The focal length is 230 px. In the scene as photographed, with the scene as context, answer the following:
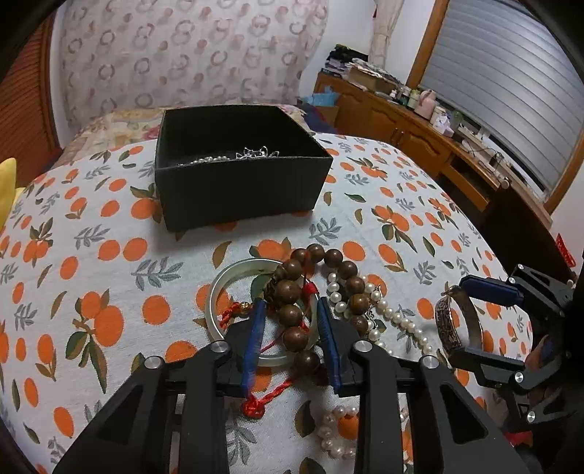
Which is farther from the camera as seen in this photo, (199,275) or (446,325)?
(199,275)

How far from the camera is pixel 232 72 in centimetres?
142.9

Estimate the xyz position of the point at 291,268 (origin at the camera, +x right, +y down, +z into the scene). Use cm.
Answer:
(0.0, 1.2, 13.2)

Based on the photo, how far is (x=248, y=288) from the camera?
0.14m

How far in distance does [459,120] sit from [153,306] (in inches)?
73.57

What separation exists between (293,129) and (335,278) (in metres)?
0.15

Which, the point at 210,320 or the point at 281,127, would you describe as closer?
the point at 210,320

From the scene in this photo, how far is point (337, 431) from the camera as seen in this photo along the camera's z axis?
9.5cm

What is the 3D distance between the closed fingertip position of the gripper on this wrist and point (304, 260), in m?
0.03

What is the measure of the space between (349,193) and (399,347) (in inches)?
6.55

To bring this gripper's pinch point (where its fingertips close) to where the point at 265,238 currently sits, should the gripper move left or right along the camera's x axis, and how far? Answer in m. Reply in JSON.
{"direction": "left", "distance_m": 0.019}

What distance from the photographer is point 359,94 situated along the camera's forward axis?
1416mm

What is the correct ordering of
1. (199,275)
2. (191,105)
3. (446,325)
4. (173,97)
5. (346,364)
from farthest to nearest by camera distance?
(191,105) > (173,97) > (199,275) > (446,325) > (346,364)

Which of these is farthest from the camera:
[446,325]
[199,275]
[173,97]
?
[173,97]

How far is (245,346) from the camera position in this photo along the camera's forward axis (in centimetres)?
7.8

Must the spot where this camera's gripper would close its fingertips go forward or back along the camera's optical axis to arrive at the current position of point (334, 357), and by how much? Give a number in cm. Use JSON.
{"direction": "back", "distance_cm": 5.7}

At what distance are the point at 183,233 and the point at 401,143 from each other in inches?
59.84

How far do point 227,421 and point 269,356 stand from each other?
45 millimetres

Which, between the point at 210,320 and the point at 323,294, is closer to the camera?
the point at 210,320

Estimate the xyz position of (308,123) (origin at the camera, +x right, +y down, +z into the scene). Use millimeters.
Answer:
(96, -697, 1113)

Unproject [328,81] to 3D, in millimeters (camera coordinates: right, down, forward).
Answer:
(341, -1552, 1651)

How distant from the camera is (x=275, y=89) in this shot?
168.9 centimetres

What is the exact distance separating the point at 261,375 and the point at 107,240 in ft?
0.49

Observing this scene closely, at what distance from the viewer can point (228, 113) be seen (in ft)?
0.67

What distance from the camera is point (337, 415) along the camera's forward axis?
100 mm

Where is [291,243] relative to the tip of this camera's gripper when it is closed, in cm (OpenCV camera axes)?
(0.0, -3.9, 4.3)

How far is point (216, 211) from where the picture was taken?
156mm
